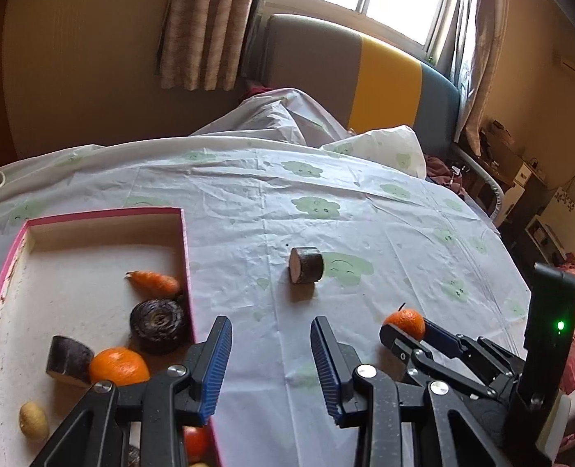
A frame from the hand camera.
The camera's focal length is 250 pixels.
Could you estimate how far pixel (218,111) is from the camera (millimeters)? 979 millimetres
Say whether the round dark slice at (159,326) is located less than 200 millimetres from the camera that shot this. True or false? True
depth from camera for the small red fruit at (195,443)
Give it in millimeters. 98 millimetres
